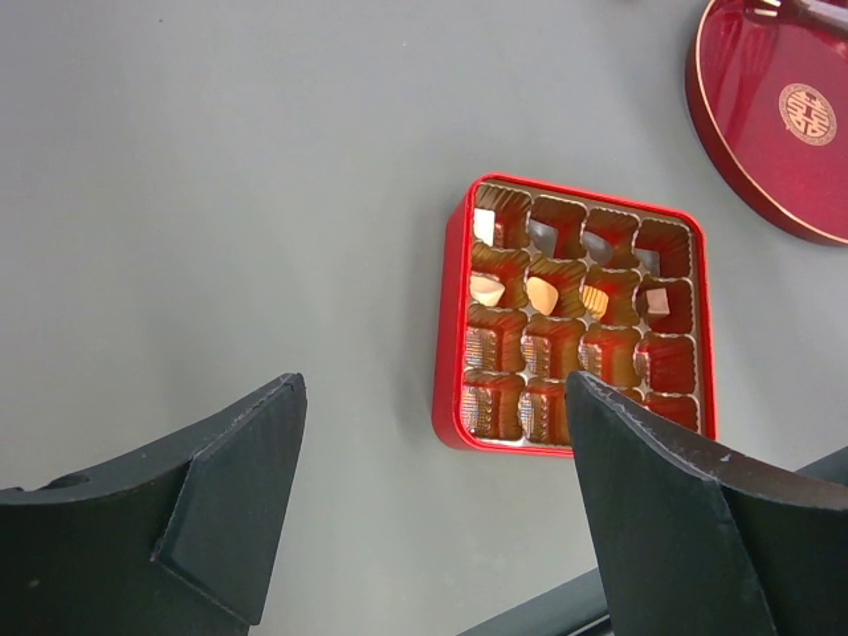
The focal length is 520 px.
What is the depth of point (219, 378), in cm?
32.9
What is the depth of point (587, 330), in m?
0.366
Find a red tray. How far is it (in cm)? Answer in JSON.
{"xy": [505, 357], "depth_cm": 36.9}
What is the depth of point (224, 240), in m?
0.349
